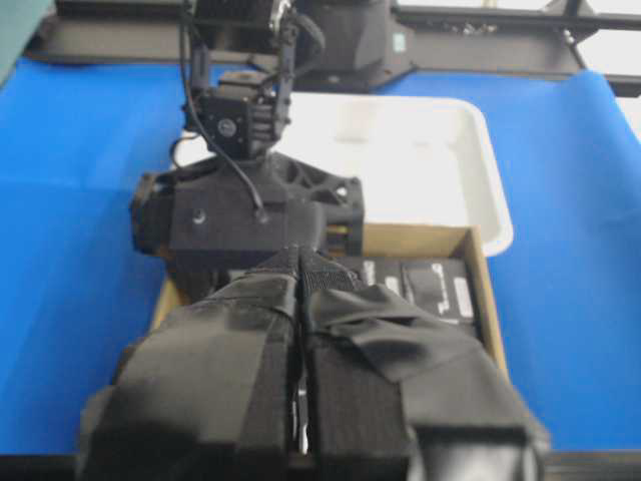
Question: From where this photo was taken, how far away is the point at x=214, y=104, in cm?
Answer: approx. 36.0 cm

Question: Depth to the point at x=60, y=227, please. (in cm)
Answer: approx. 55.1 cm

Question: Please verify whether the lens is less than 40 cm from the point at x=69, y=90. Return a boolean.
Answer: false

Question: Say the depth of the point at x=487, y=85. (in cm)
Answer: approx. 76.0 cm

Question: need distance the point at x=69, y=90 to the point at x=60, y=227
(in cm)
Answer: approx. 24.5 cm

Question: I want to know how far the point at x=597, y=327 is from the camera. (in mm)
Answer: approx. 486 mm

